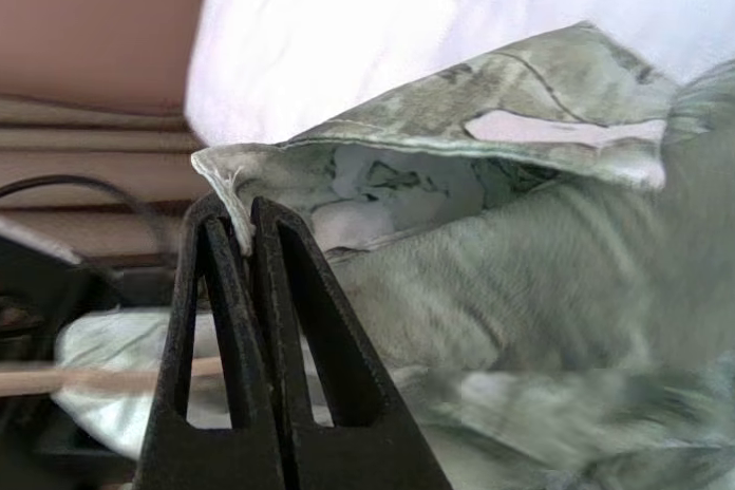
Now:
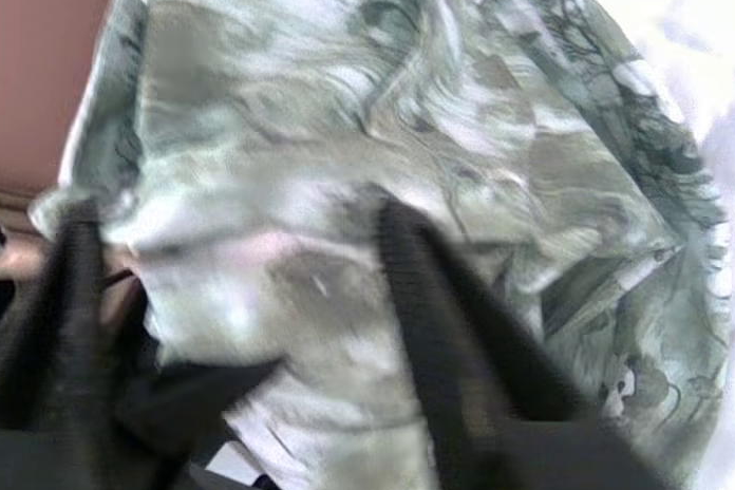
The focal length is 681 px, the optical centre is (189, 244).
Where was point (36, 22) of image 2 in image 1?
out of view
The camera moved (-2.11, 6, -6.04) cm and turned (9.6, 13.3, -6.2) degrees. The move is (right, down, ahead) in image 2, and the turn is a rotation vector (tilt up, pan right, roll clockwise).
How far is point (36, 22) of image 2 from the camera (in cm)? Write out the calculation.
Same point in image 1: out of view, so can't triangulate
Depth ≈ 160.3 cm
